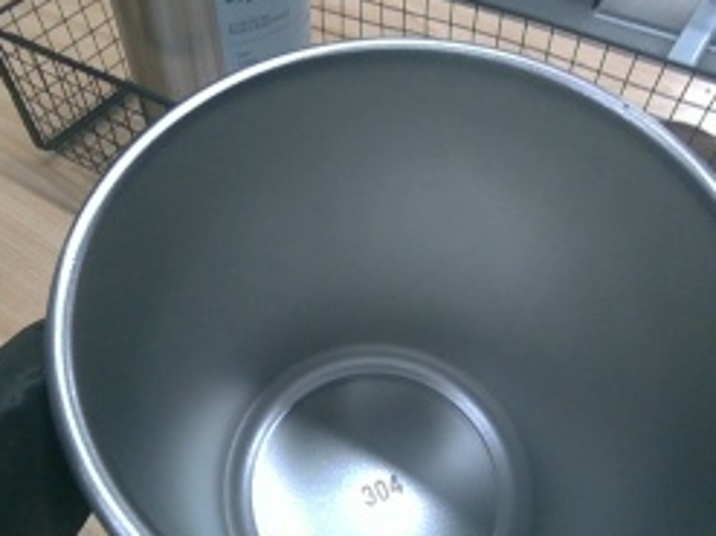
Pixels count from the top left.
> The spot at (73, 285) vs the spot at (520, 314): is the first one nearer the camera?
yes
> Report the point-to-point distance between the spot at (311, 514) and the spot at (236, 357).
30 millimetres
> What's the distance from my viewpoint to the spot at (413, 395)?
119 millimetres
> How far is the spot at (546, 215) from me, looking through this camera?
95 millimetres
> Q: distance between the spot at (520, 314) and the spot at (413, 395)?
28 millimetres
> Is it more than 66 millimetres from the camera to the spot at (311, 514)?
yes
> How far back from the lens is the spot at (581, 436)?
96 millimetres
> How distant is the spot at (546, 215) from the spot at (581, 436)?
34 millimetres
